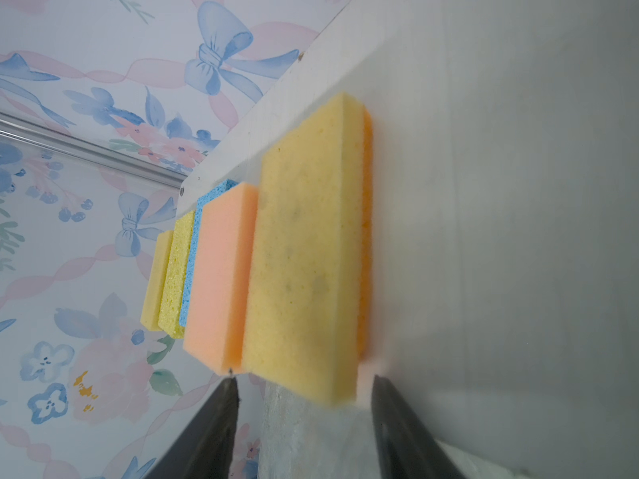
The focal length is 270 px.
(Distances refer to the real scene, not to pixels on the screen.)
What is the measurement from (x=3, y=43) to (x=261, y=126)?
423mm

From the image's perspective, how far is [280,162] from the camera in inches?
5.55

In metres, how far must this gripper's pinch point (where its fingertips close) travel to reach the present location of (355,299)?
0.04

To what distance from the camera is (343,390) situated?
9.4 centimetres

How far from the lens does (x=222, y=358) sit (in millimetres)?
142

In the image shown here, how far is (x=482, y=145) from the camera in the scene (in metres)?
0.09

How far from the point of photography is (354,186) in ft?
0.36

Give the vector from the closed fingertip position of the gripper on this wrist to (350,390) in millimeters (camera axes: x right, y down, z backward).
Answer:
(17, 0, -2)

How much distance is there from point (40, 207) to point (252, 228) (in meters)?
0.63

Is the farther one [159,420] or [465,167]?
[159,420]

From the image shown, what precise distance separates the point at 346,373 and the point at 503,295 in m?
0.05

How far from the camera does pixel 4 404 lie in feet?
1.44

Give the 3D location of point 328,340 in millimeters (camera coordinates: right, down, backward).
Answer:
(3, 34, -97)

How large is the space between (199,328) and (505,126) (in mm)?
182

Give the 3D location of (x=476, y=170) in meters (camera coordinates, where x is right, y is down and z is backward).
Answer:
(0.050, -0.021, -0.089)

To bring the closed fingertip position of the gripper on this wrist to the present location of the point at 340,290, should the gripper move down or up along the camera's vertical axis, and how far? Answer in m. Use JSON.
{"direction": "up", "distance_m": 0.033}

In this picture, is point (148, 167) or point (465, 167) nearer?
point (465, 167)

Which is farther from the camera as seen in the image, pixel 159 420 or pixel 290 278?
pixel 159 420

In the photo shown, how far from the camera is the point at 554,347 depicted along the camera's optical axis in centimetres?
6.8

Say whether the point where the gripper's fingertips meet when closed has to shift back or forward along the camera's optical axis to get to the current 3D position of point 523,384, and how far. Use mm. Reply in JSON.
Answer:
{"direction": "back", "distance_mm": 23}

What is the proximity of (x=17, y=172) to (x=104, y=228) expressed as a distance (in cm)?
17.1

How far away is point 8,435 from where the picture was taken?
43.9 centimetres

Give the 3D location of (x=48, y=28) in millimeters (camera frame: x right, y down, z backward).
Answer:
(-339, -248, -317)

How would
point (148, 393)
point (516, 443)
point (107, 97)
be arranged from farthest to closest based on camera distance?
point (148, 393) → point (107, 97) → point (516, 443)

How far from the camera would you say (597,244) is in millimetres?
66

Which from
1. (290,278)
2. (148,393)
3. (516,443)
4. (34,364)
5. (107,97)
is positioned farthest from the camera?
(148,393)

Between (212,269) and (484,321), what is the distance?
14.9cm
